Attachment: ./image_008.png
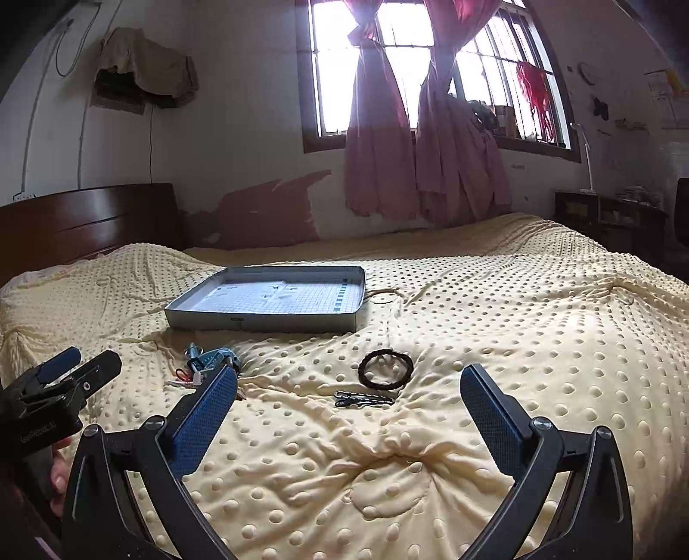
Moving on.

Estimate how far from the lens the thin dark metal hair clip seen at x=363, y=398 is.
240 millimeters from the camera.
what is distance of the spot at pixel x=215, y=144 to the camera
Depth: 1252 millimeters.
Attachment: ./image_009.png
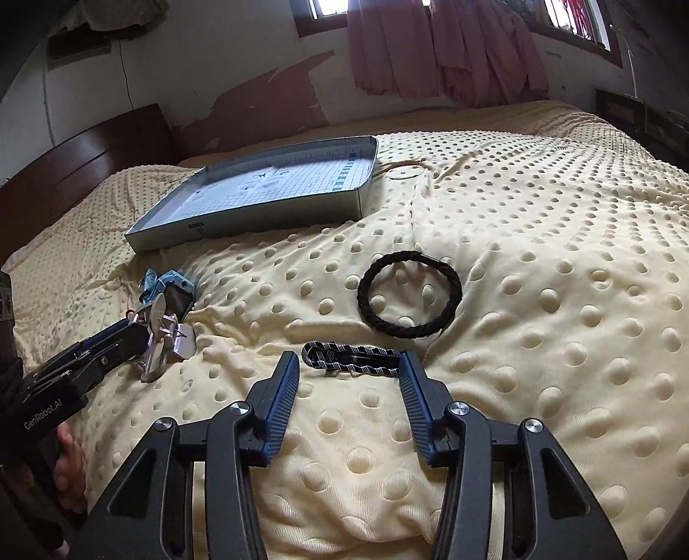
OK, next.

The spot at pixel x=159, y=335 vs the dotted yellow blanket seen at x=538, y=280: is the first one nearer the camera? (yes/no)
No
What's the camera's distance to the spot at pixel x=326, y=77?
I'd estimate 901 millimeters.
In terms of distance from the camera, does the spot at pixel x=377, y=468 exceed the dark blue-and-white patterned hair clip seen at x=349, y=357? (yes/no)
No
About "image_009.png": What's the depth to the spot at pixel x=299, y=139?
I'd say 998 millimeters.
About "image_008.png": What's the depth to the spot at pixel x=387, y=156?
About 1162 millimeters.
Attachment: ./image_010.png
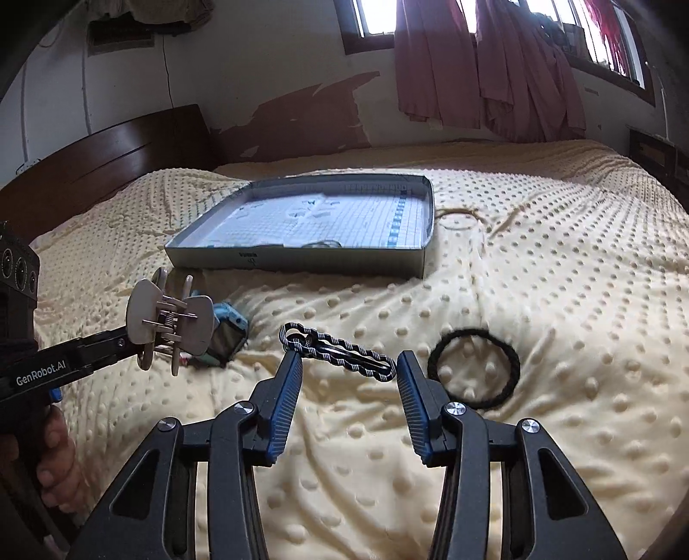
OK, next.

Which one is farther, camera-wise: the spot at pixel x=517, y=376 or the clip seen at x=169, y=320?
The clip seen at x=169, y=320 is farther.
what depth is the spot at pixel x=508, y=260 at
Around 233 millimeters.
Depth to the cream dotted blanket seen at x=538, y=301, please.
Looks like 166 millimeters.
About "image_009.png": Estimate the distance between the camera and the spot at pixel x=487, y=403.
About 81 millimeters.
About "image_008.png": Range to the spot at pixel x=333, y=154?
The depth is 1257 millimeters.
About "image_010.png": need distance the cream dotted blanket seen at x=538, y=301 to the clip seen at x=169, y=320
268 millimeters
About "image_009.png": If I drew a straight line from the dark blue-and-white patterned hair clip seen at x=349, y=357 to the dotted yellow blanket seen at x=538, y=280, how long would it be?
Looks like 98 millimeters.
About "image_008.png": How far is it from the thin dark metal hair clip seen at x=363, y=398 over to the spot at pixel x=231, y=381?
Around 165 millimeters.
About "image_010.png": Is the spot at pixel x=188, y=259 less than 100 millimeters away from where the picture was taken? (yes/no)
No
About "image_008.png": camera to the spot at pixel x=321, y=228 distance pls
1388 millimeters from the camera.
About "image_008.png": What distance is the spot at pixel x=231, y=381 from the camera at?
Maybe 103 millimeters.
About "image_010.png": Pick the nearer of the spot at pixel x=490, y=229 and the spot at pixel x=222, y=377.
It looks like the spot at pixel x=222, y=377 is nearer.
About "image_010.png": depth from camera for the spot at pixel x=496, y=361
About 138 millimeters from the camera.
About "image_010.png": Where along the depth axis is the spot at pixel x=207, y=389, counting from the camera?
Depth: 169 millimeters.
